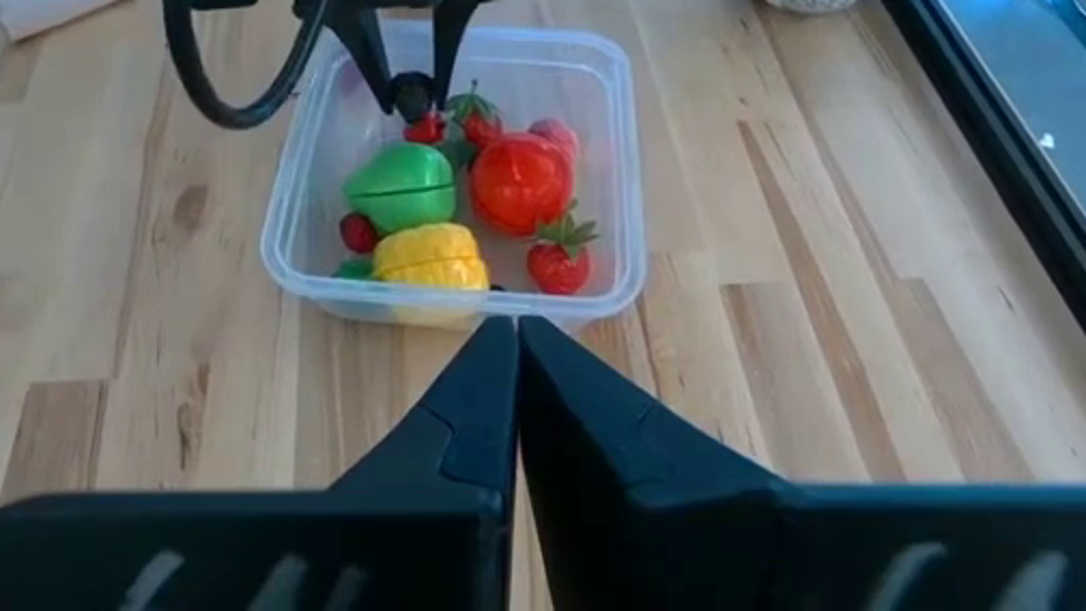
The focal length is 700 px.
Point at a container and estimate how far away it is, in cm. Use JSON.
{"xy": [545, 72], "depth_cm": 39.6}
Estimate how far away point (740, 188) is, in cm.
40.8
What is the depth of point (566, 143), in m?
0.393
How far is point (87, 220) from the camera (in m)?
0.392
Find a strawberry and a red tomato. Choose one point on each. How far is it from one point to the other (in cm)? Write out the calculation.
Strawberry: at (560, 257), depth ≈ 35.8 cm
Red tomato: at (521, 168), depth ≈ 36.2 cm
Offset in the image plane ≈ 4.9 cm
Depth offset = 36.2 - 35.8 = 0.4 cm
Total distance = √(offset in the image plane² + depth offset²) = √(4.9² + 0.4²) = 4.9 cm
